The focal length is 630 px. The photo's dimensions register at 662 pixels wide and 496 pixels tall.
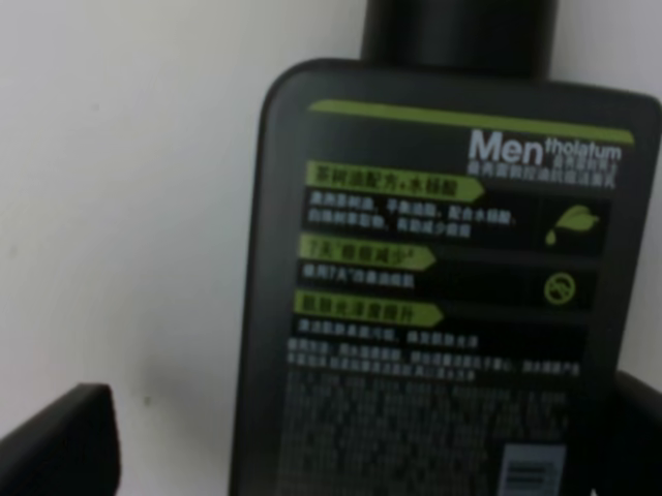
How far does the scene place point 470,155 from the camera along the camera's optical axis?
0.095m

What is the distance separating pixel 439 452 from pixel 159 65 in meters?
0.091

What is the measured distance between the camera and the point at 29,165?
131 mm

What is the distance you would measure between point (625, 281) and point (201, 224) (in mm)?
82

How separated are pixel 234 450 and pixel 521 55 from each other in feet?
0.254

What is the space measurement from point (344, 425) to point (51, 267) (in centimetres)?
7.5

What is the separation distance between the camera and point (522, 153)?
0.312ft

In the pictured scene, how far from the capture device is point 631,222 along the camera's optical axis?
9.8cm

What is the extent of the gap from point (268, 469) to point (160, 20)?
0.288ft

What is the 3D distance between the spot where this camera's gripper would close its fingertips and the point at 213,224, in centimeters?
4.7

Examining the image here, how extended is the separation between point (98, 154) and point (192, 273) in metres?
0.031

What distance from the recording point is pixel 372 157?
0.310 feet

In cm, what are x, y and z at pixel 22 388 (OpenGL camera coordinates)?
(-6.8, -3.0, -13.9)

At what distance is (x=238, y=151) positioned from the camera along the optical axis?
132 mm

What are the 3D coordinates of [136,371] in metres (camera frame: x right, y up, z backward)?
(-0.044, -0.027, -0.140)

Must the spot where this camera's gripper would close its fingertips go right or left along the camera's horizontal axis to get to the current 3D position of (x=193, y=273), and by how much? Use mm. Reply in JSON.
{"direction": "left", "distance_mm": 33}

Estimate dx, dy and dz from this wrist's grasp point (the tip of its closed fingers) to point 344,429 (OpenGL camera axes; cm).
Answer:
(-0.1, 0.1, 2.0)

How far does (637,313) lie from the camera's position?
14.6 cm

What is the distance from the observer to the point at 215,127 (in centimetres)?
13.0

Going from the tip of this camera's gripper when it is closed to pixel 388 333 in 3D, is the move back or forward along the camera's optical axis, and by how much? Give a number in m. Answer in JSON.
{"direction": "back", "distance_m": 0.022}

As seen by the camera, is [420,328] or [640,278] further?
[640,278]

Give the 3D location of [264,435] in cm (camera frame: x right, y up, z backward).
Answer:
(-1.1, -3.0, -10.1)

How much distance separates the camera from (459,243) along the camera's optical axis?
0.097 meters

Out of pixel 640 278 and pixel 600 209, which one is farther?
pixel 640 278

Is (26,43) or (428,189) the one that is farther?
(26,43)
